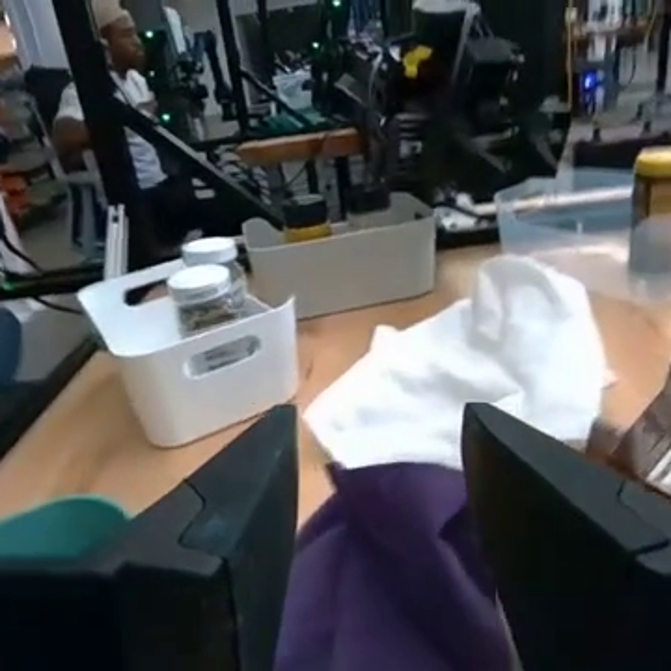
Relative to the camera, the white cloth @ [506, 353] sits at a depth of 43.0 centimeters.
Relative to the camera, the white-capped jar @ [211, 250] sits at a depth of 50.4 centimeters.
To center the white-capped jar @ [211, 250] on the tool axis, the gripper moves 9.7 centimeters to the left and 5.6 centimeters down.
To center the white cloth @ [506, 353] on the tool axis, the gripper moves 12.5 centimeters to the right and 10.7 centimeters down.
